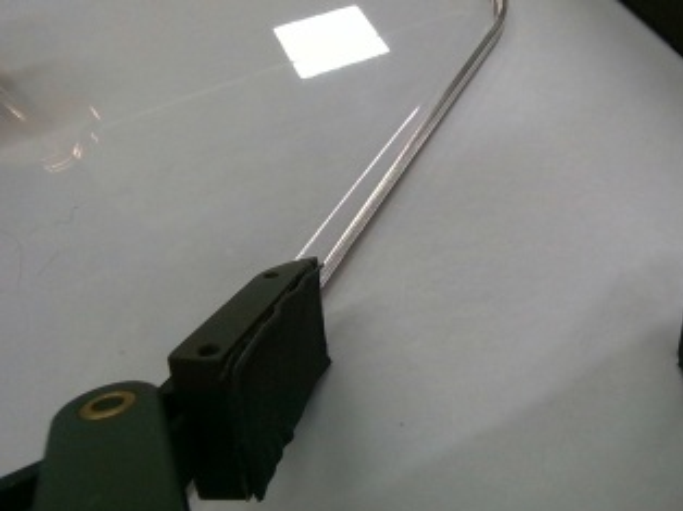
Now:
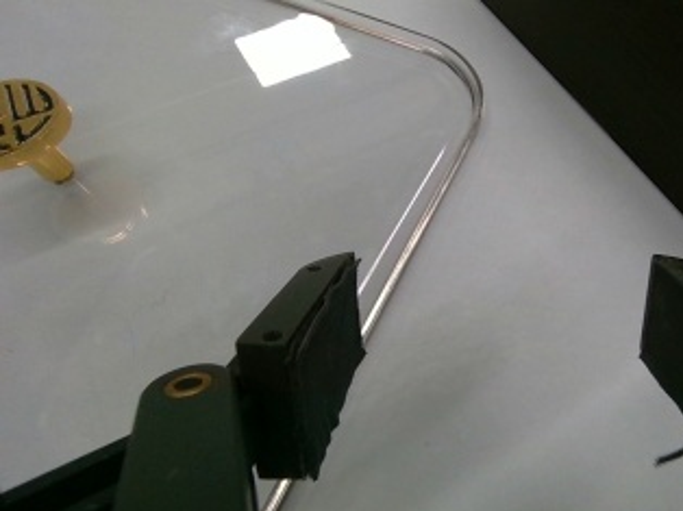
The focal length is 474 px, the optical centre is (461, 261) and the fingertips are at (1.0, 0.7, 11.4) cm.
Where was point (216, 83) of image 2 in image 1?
out of view
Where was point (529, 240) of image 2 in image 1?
[559, 165]
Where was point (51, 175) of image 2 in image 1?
out of view
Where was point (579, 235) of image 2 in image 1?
[627, 161]
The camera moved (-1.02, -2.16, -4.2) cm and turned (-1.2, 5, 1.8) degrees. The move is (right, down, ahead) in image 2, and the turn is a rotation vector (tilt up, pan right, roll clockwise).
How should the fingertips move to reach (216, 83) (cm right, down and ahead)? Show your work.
In image 1: out of view, so can't triangulate
Depth by eye ≈ 19.7 cm
Right of the camera ≈ -10.3 cm
Down from the camera ≈ -7.5 cm
From the fingertips = (right, down, depth) − fingertips = (-10.3, -7.5, 19.7) − (1.0, 0.7, 11.4) = (-11.3, -8.2, 8.3) cm
Between the fingers? no
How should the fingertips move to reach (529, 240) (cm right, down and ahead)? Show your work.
In image 1: (559, 165)
Lens distortion: small
Without the rotation = (559, 165) rotated by (1.2, -5, -1.8) degrees = (514, 154)
Shift in y = 154 − 240 = -86 px
Pixels from centre = 154 − 261 = -107 px
Depth = (focal length × move down − pixels from centre × move ahead) ÷ shift = (474 × (-2.16) − (-107) × (-4.2)) ÷ (-86) = (-1023.84 − 449.4) ÷ (-86) = -1473.24 ÷ (-86) = 17.1 cm
Right of the camera = (x − centre x) × depth ÷ focal length = (529 − 461) × 17.1 ÷ 474 = 2.5 cm
Down from the camera = (y − centre y) × depth ÷ focal length = (240 − 261) × 17.1 ÷ 474 = -0.8 cm
From the fingertips = (right, down, depth) − fingertips = (2.5, -0.8, 17.1) − (1.0, 0.7, 11.4) = (1.5, -1.5, 5.7) cm
Between the fingers? no
